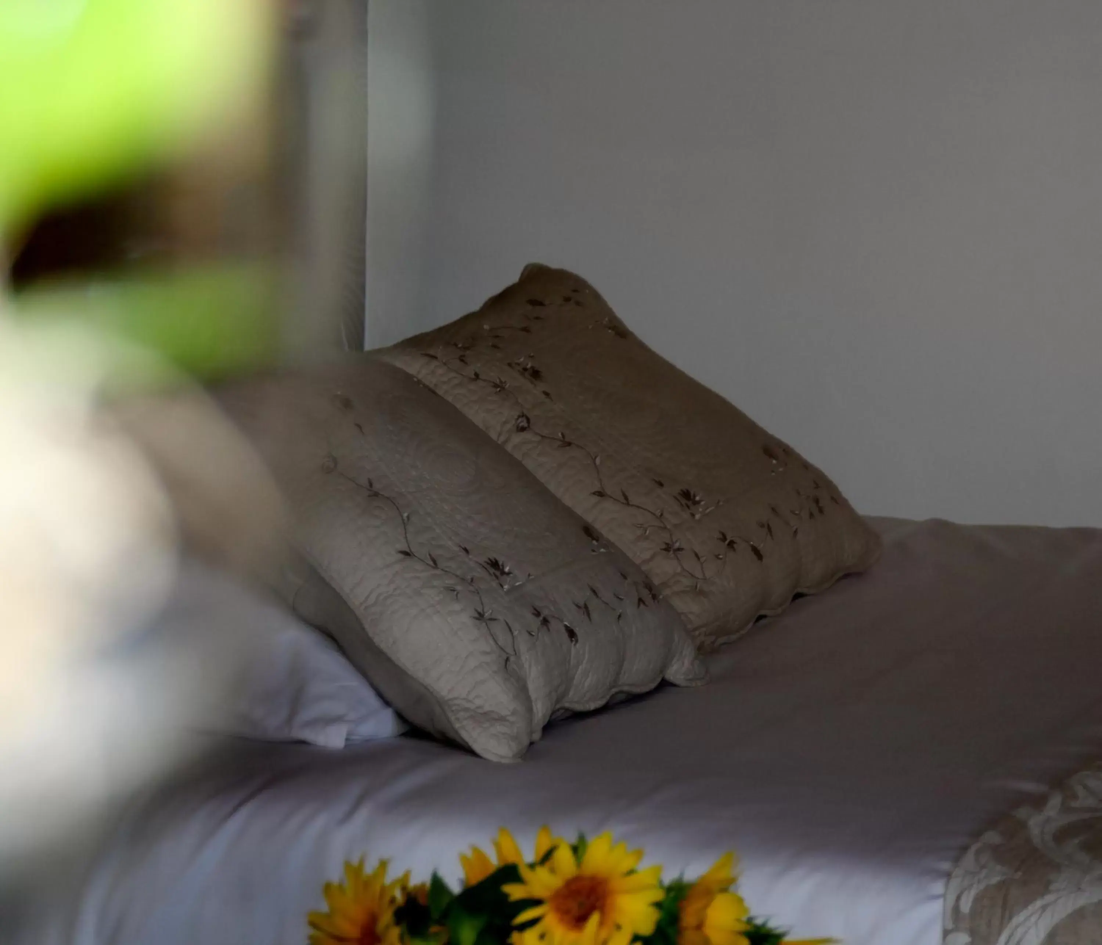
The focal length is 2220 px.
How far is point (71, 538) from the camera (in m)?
1.85
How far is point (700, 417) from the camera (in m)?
2.54
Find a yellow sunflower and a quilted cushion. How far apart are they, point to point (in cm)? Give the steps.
Yellow sunflower: pixel (504, 855), depth ≈ 147.7 cm
Quilted cushion: pixel (643, 451), depth ≈ 240.9 cm
Offset in the image plane ≈ 30.7 cm
Depth offset = 240.9 - 147.7 = 93.2 cm
Total distance = √(offset in the image plane² + depth offset²) = √(30.7² + 93.2²) = 98.1 cm
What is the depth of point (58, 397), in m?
1.90
